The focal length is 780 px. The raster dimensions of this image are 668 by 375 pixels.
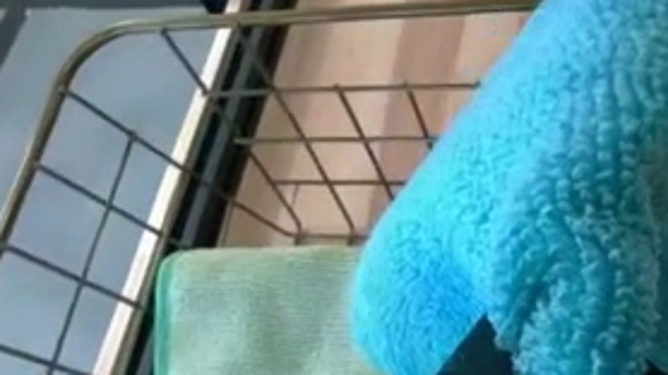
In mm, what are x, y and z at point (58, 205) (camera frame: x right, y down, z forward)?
(-531, 37, 1658)

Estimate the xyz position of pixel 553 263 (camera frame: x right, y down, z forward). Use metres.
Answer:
(0.024, 0.008, 0.083)

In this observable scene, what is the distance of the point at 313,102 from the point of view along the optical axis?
0.39m

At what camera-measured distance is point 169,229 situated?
364mm

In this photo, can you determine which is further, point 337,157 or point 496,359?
point 337,157

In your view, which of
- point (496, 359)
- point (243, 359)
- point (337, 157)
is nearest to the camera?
point (496, 359)

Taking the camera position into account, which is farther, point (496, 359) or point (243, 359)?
point (243, 359)

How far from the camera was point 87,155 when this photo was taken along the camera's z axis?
1692 mm

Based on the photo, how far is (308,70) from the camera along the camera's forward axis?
40.5cm

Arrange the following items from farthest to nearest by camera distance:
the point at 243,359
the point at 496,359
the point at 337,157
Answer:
the point at 337,157
the point at 243,359
the point at 496,359

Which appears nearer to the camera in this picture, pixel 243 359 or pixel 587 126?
pixel 587 126

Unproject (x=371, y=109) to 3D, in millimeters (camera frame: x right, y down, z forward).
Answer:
(19, -38, 379)

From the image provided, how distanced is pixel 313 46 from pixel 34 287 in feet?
4.34

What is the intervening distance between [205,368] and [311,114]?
152 millimetres

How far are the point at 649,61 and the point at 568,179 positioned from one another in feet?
0.07

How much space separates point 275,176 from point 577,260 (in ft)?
0.99

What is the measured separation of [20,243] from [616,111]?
1.68m

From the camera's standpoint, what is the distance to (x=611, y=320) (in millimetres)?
78

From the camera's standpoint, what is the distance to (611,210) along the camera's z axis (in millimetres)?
86

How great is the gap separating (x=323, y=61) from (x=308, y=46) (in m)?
0.01

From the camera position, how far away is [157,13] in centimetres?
183.6

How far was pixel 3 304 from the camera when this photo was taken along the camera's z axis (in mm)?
1597

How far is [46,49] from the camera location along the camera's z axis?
6.260ft
